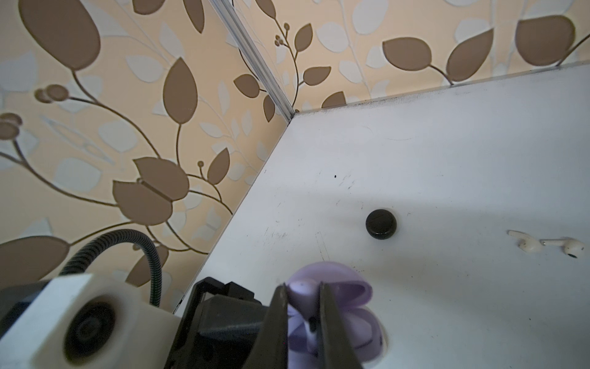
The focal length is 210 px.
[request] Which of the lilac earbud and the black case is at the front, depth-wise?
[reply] The lilac earbud.
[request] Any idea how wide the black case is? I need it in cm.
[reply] Best guess: 4.9 centimeters.
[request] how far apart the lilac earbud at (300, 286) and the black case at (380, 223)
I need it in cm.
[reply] About 28.9 centimeters.
